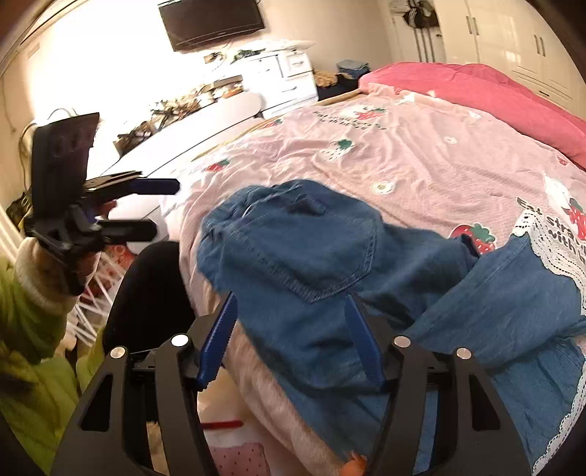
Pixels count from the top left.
### Point (343, 218) nearer to the lens than point (130, 288)? (yes/no)
yes

### Nearer to camera: point (137, 314), or point (147, 214)? Tell me briefly.
Pretty sure it's point (137, 314).

### Give me the depth of point (190, 133). Tell me briefly.
Depth: 110.4cm.

### How far back from the lens is point (158, 116)? Tell me briefly.
About 107.7cm.

### What distance separates point (234, 131) from the camera? Tell me briefly.
It's roughly 125.4cm from the lens.

### What's the length of the vector from point (147, 214) to point (137, 314)? Tell me briefly.
They're about 107.2cm apart.

